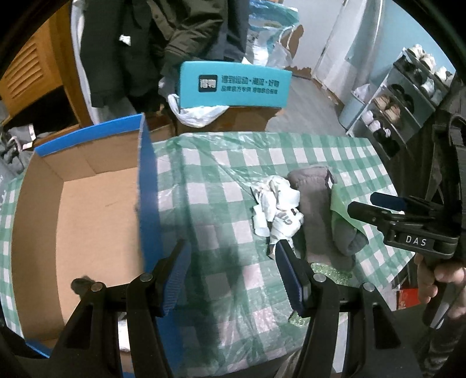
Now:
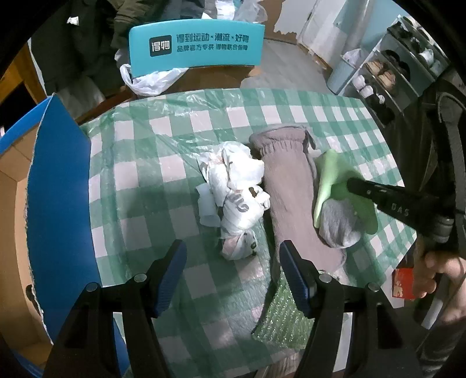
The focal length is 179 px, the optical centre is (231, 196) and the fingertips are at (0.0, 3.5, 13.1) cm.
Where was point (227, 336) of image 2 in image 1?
[270, 321]
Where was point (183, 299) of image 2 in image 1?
[240, 289]
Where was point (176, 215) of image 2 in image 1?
[237, 227]
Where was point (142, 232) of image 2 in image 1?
[212, 237]
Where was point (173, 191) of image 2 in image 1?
[234, 209]
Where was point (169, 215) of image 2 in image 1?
[232, 226]
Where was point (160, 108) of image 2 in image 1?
[219, 143]
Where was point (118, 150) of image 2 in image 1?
[189, 172]
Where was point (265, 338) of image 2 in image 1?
[298, 322]
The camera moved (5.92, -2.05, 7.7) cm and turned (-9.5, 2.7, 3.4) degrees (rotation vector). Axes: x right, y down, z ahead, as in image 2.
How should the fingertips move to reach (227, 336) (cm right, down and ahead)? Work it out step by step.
Same point in image 1: (270, 321)
Lens distortion: too large to triangulate
Estimated depth ≈ 15.6 cm
Right of the camera ≈ -0.5 cm
Down from the camera ≈ 15.8 cm
From the fingertips = (right, down, depth) − fingertips = (-0.5, 15.8, 15.6) − (0.0, 3.5, 13.1) = (-0.5, 12.3, 2.5) cm
Would the fingertips close on that exact spot? no
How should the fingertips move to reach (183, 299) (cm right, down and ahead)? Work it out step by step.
Same point in image 1: (240, 289)
Lens distortion: too large to triangulate
Estimated depth ≈ 16.3 cm
Right of the camera ≈ -5.1 cm
Down from the camera ≈ 11.1 cm
From the fingertips = (right, down, depth) − fingertips = (-5.1, 11.1, 16.3) − (0.0, 3.5, 13.1) = (-5.1, 7.6, 3.2) cm
Would the fingertips close on that exact spot? no
